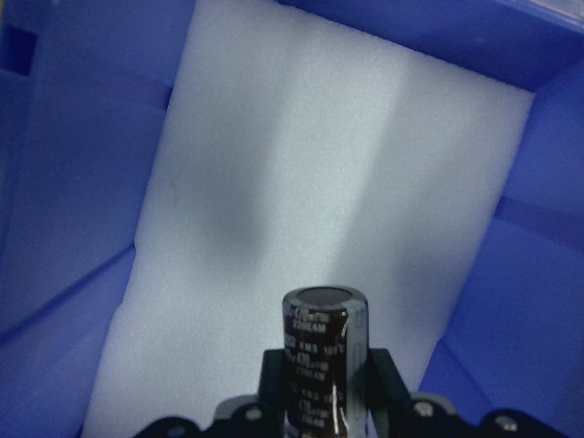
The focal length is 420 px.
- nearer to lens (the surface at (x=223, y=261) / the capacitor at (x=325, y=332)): capacitor at (x=325, y=332)
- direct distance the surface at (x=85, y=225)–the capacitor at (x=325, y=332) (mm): 109
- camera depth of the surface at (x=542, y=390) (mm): 178
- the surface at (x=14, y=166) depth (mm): 117
